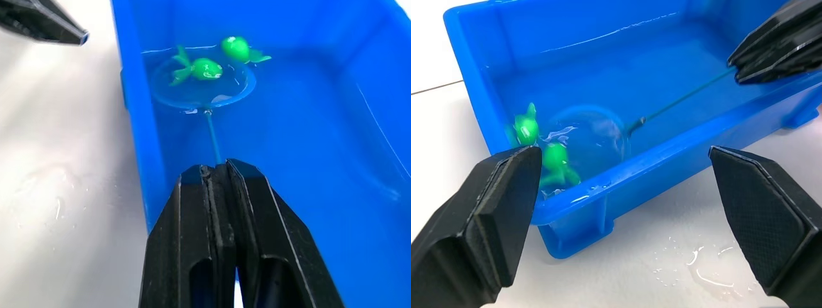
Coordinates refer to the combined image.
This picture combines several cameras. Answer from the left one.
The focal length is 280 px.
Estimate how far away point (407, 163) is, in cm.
20.2
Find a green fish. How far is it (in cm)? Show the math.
Location: (198, 69)
Edge pixels: (183, 66), (222, 70)
Span in pixels = √((222 - 183)² + (70 - 66)²) = 39 px
Physical span ≈ 3.0 cm
Distance from the camera = focal length × physical span / span in pixels = 280 × 3.0 / 39 = 21.5 cm
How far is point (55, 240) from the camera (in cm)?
17.9
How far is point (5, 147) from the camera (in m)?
0.21
